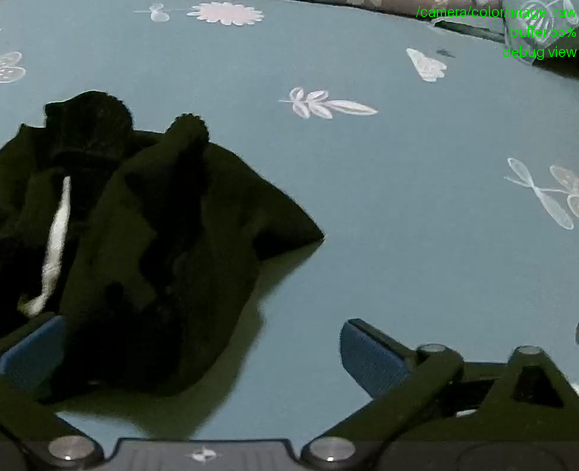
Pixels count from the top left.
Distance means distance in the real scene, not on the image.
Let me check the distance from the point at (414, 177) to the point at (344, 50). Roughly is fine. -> The segment joining the point at (414, 177) and the point at (344, 50) has a length of 14 inches.
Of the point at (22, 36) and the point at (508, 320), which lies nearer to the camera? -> Between the point at (22, 36) and the point at (508, 320), the one closer to the camera is the point at (508, 320).
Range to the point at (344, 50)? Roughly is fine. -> The range from the camera to the point at (344, 50) is 28 inches.
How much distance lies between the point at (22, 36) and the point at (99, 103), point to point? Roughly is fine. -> The real-world distance between the point at (22, 36) and the point at (99, 103) is approximately 24 inches.
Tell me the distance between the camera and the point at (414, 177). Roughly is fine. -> From the viewpoint of this photo, the point at (414, 177) is 19 inches away.
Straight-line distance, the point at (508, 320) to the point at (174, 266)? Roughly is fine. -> The direct distance between the point at (508, 320) and the point at (174, 266) works out to 11 inches.
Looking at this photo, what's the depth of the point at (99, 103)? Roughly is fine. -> The z-distance from the camera to the point at (99, 103) is 11 inches.
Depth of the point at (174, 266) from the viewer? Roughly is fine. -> The point at (174, 266) has a depth from the camera of 10 inches.
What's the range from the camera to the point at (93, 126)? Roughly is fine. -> The point at (93, 126) appears at a camera distance of 11 inches.
